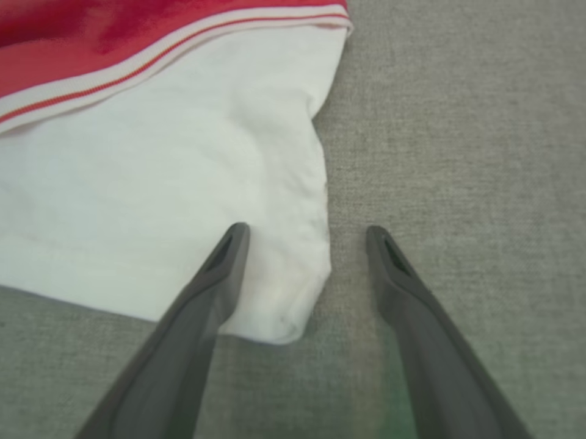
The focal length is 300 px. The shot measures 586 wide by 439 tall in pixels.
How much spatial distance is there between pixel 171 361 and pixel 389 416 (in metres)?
0.061

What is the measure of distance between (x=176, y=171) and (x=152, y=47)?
5.7 cm

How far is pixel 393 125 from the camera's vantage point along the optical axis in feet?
0.352

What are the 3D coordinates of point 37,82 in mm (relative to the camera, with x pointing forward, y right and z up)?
(118, -101, 54)

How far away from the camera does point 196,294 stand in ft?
0.251

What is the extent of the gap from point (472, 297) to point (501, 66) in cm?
9.4

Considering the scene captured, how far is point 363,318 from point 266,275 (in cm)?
3.2

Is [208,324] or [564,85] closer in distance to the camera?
[208,324]

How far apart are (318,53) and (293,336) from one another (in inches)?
3.84

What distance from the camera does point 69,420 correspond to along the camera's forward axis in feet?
0.295

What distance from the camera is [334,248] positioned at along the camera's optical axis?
0.095 meters

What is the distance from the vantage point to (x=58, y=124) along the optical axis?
0.378ft

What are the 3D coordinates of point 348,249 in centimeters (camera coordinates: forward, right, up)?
(9.4, 1.8, -1.0)

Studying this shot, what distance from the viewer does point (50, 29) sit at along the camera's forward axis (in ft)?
0.402

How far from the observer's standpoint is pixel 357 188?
0.330ft

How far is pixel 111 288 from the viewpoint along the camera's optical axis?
3.83 inches

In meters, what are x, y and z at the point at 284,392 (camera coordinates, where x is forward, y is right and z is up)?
(0.086, -0.002, -0.050)

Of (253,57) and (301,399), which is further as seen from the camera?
(253,57)

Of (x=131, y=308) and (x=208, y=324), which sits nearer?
(x=208, y=324)

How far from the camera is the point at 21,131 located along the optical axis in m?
0.114

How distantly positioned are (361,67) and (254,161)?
6.1 cm
